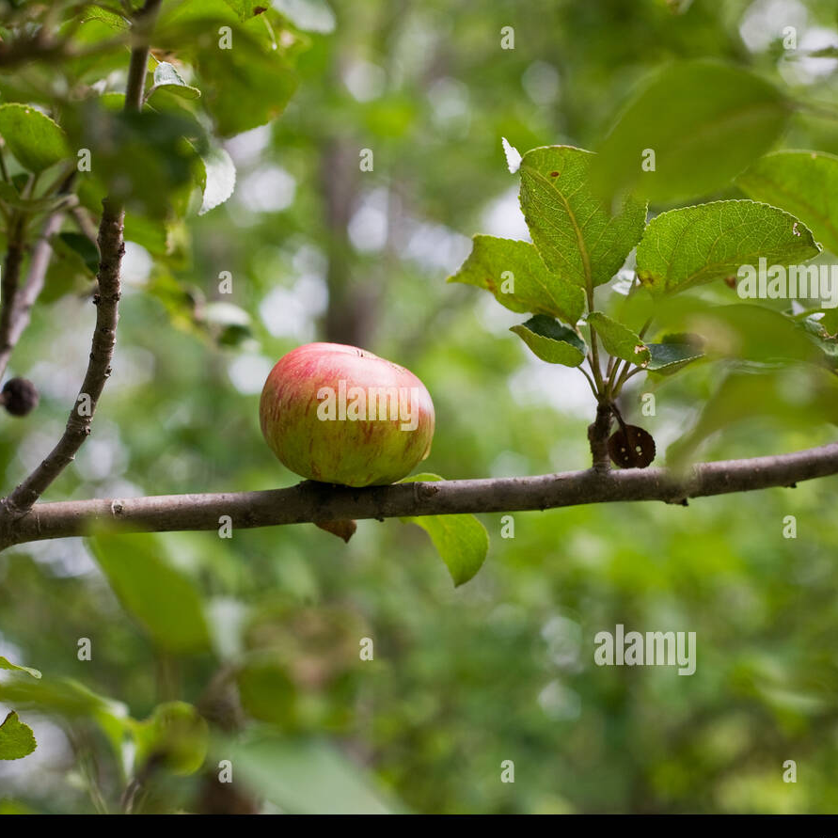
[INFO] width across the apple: 61 millimetres
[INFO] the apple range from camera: 418 millimetres
